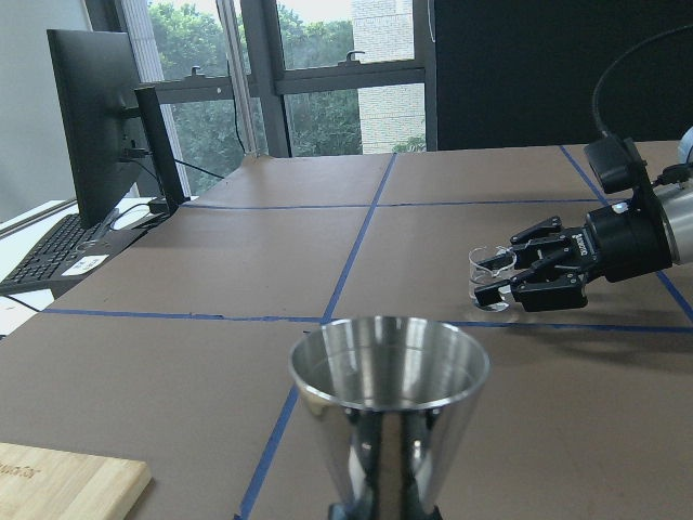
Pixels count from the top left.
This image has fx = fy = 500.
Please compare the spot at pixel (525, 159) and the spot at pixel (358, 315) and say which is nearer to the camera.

the spot at pixel (358, 315)

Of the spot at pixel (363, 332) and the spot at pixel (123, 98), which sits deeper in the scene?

the spot at pixel (123, 98)

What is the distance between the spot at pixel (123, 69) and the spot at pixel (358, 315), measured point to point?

33.0 inches

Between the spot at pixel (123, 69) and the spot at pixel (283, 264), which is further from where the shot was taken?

the spot at pixel (123, 69)

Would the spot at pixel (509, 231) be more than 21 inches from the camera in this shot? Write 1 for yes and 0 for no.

1

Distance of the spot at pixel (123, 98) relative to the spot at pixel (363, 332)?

39.6 inches

